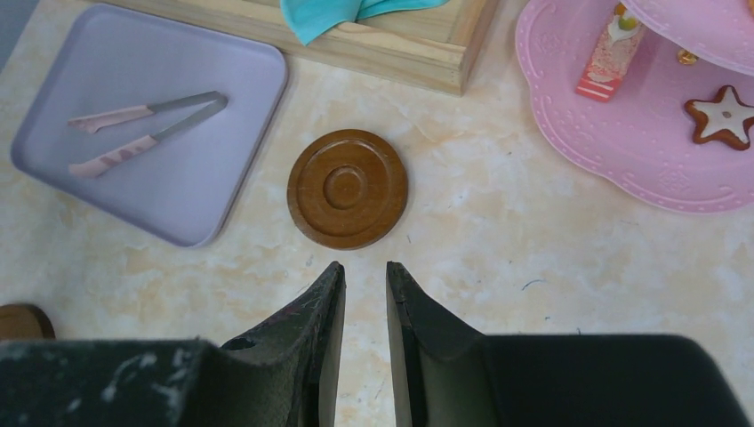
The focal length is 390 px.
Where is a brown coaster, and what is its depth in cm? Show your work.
Position in the image: (349, 180)
Edge pixels: (287, 189), (407, 189)
Size in pixels = 407 - 287 = 120 px
Physical size ≈ 11.0 cm
Distance = focal length · physical size / size in pixels = 390 · 11.0 / 120 = 35.8 cm
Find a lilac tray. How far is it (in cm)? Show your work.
Position in the image: (137, 58)
Edge pixels: (104, 210), (191, 26)
Size in pixels = √((191 - 104)² + (210 - 26)²) = 204 px
Physical size ≈ 22.3 cm
Distance = focal length · physical size / size in pixels = 390 · 22.3 / 204 = 42.6 cm
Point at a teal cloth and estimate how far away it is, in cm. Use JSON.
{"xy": [307, 26], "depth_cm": 32.5}
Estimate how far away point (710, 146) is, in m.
0.285
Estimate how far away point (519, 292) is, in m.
0.300
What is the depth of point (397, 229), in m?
0.332
